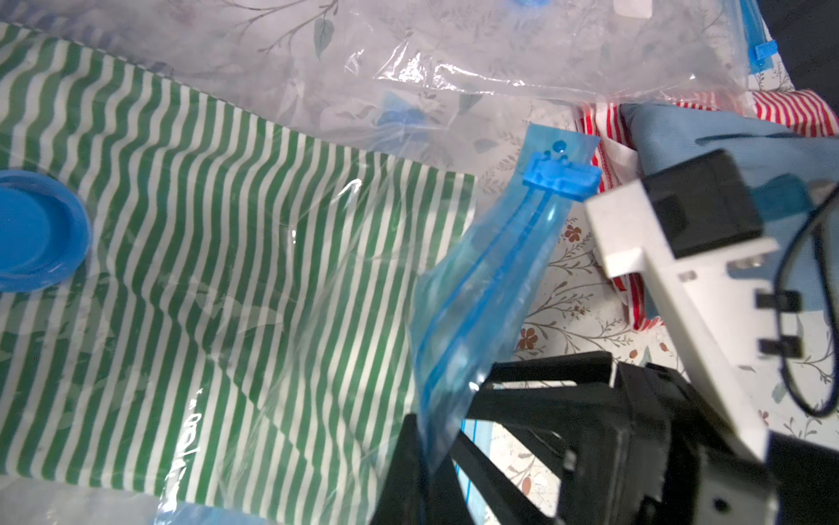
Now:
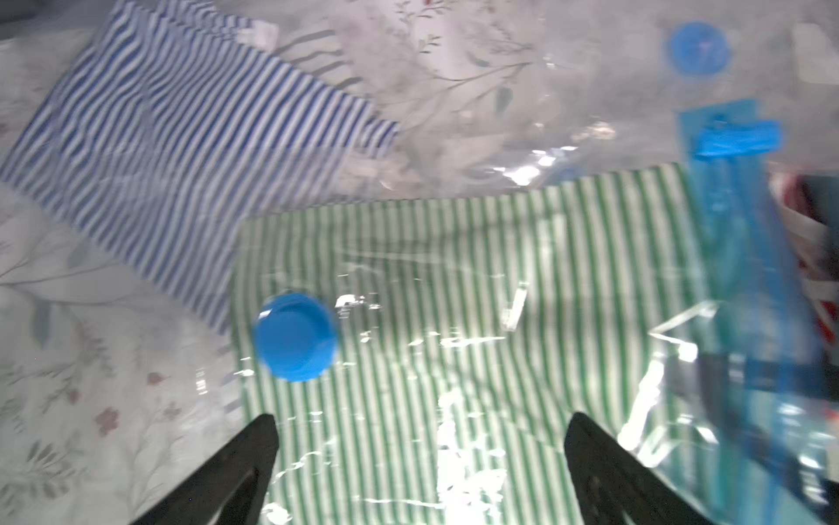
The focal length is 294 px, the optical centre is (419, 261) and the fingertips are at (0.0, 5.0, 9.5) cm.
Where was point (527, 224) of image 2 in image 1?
[327, 177]
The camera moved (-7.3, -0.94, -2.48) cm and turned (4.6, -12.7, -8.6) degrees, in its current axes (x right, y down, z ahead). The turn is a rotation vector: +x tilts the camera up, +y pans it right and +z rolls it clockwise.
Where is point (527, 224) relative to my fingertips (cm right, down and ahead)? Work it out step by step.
Match in image 1: (327, 177)
Lens distortion: small
Without the rotation = (327, 177) rotated by (-4.6, 12.7, 8.6) degrees = (407, 197)
Parallax in x = 407 - 527 = -120 px
Pixels from centre = 407 - 419 = -12 px
Depth = (focal length * move right - pixels from centre * move ahead) / parallax = (294 * (-7.3) - (-12) * (-2.48)) / (-120) = (-2146.2 - 29.76) / (-120) = -2175.96 / (-120) = 18.1 cm
Right of the camera: about 6.7 cm
Down from the camera: about -2.1 cm
Offset = (right, down, depth) - fingertips = (6.7, -2.1, 18.1) - (0.0, 5.0, 9.5) = (6.7, -7.1, 8.6) cm
Between the fingers? no
